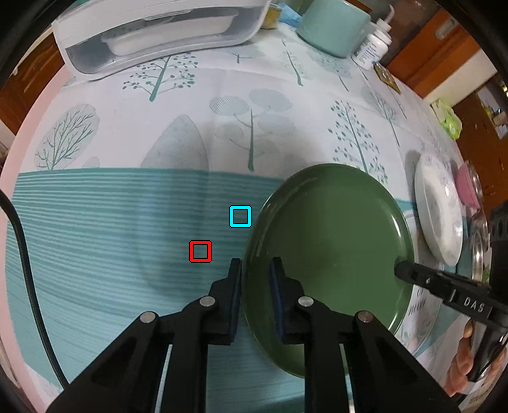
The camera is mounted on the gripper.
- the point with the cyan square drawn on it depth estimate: 5.5 inches
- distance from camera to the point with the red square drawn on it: 5.0 inches
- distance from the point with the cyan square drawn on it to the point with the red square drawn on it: 1.5 inches
